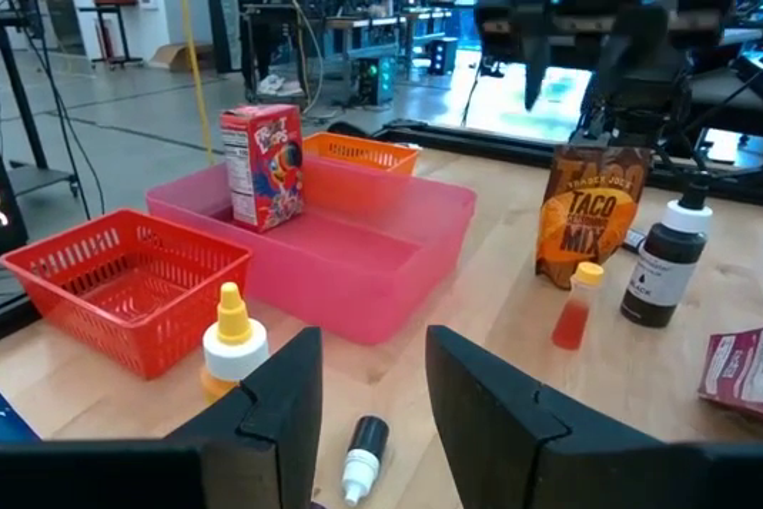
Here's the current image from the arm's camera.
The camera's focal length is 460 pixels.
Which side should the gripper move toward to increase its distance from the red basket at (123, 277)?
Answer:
right
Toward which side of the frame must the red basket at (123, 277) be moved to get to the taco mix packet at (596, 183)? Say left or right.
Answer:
right
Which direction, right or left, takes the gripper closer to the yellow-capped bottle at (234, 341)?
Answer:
left
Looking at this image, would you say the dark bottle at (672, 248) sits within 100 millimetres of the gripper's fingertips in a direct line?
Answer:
no
